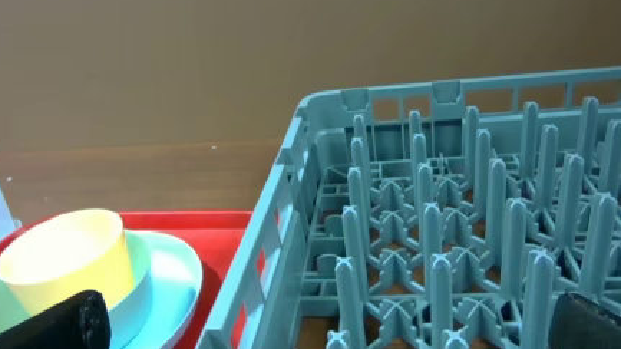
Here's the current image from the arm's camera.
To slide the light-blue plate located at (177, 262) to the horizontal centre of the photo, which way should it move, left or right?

right

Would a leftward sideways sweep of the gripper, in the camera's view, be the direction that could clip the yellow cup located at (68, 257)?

yes

